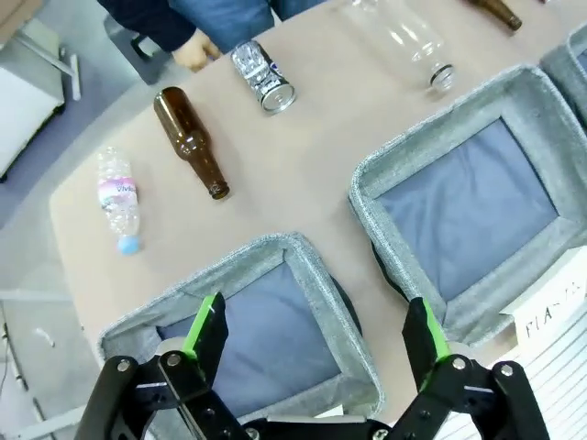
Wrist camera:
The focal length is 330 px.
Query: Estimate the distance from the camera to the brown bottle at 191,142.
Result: About 42.6cm from the camera.
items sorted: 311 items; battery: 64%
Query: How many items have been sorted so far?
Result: So far, 311 items have been sorted.
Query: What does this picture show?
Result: A black gripper with green strips reaches over a beige table holding bottles, a can and grey fabric bins, with a person standing at the far edge.
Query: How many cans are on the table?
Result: There is one can on the table.
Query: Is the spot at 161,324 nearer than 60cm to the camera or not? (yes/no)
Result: Yes.
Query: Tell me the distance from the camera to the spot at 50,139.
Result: 153.8cm or so.
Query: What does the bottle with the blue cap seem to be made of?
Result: It seems to be made of clear plastic.
